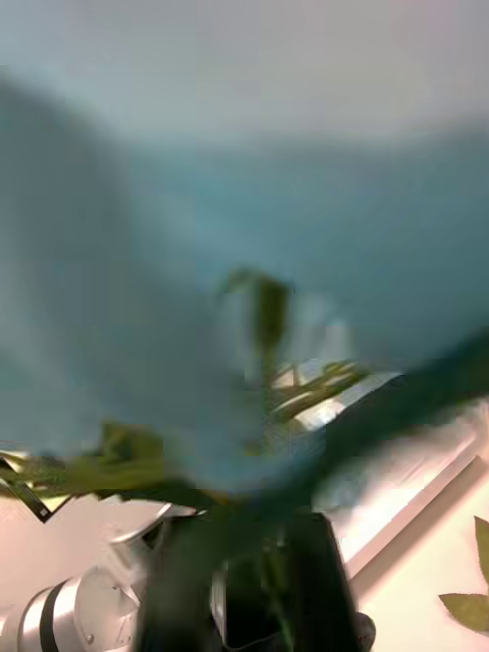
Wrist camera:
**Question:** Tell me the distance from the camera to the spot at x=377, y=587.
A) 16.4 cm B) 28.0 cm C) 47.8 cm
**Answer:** C)

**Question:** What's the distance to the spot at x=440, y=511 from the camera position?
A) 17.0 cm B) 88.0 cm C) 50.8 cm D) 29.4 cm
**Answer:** C)

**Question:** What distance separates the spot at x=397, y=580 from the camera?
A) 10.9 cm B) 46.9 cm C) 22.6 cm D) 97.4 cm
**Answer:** B)

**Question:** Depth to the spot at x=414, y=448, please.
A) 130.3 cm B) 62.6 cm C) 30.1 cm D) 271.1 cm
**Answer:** B)

